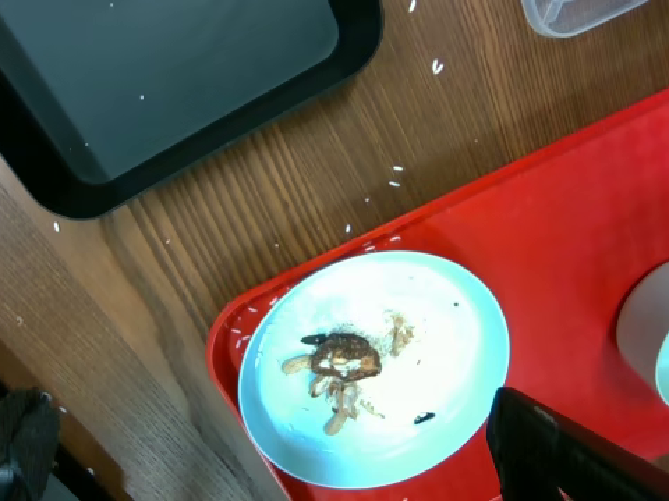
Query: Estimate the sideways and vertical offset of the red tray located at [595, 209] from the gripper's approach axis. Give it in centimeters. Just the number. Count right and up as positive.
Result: (21.7, -3.5)
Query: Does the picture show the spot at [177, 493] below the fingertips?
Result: yes
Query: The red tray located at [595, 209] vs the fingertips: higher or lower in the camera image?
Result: higher
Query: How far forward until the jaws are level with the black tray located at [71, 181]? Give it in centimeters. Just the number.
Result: 16.9
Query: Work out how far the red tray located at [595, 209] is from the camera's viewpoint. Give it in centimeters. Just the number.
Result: 30.1
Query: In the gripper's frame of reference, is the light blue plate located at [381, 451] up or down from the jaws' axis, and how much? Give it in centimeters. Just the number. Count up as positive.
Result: -21.1
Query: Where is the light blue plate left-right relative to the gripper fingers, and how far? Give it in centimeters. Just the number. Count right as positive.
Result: 8.1
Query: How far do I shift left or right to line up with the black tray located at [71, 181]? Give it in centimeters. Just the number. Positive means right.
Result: -11.0
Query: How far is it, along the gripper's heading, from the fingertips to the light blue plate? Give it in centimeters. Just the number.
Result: 16.6
